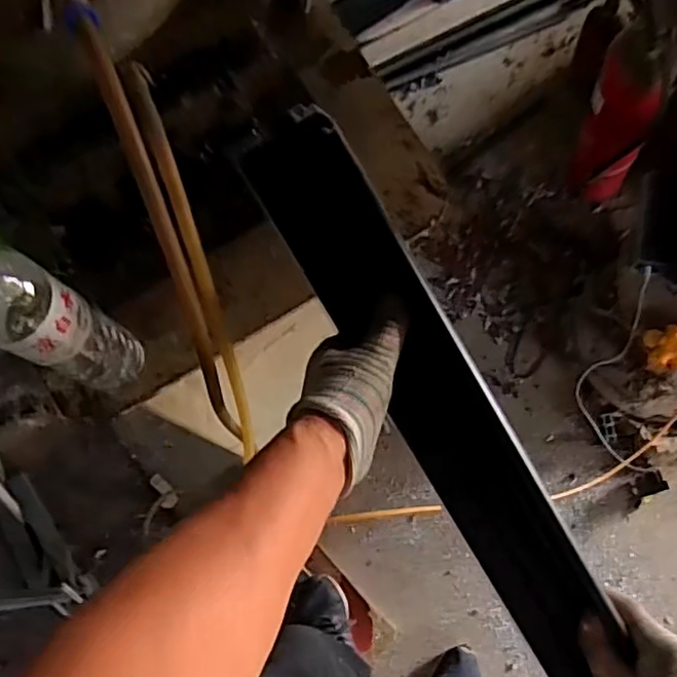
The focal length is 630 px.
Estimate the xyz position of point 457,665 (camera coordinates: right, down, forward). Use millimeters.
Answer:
(248, 680, 1184)

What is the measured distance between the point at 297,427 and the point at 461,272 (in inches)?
45.49

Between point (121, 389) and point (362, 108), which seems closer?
point (121, 389)

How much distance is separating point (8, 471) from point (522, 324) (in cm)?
119.3

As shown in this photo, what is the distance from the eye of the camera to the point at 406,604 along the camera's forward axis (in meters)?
1.255

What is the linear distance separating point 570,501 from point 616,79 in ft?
2.719

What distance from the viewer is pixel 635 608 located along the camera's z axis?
45.0cm

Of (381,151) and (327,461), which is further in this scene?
(381,151)

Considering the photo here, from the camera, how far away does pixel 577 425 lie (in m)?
1.368

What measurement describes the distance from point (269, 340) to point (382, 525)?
729 millimetres

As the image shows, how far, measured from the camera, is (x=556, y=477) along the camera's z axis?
1.379m

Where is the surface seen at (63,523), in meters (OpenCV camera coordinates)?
(-0.623, 0.435, 1.465)

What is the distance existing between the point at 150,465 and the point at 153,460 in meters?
0.013

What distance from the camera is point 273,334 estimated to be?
0.742 m

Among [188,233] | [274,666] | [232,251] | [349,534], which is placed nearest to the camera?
[188,233]

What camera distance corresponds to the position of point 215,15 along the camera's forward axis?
464mm

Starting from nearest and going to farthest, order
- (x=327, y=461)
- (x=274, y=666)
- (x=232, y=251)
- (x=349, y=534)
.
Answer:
(x=327, y=461) → (x=232, y=251) → (x=274, y=666) → (x=349, y=534)

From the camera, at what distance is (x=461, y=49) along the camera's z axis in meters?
1.685

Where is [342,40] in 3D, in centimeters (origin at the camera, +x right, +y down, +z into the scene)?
(1.1, -27.7, 69.5)

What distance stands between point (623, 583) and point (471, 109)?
1.158m

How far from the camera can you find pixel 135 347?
59.4 centimetres

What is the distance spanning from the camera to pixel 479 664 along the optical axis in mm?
1206
